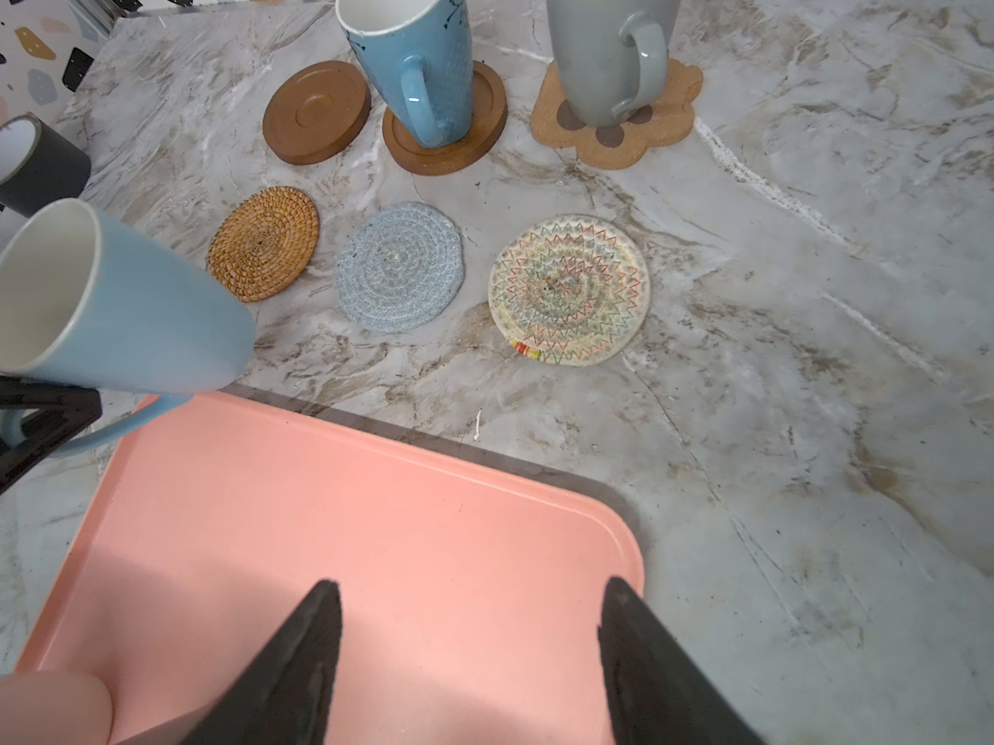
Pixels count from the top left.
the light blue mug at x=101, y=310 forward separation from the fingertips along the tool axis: 0.125 m.
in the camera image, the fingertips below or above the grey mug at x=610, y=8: Below.
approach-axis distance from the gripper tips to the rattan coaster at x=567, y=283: 0.221 m.
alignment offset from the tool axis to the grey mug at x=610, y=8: Right: 0.080 m / up: 0.138 m.
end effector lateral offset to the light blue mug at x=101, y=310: Left: 0.165 m.
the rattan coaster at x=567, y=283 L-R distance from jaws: Right: 0.069 m.
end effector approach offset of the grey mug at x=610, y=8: 0.229 m.
